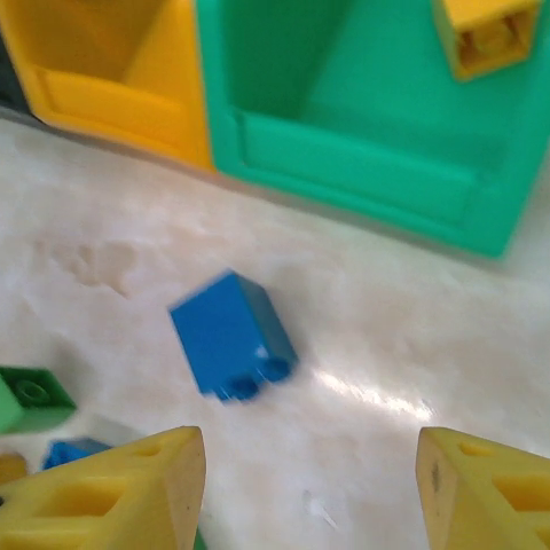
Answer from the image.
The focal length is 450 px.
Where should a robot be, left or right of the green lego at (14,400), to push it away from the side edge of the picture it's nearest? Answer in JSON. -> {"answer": "left"}
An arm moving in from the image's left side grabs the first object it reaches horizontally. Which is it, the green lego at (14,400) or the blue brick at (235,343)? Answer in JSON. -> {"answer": "the green lego"}
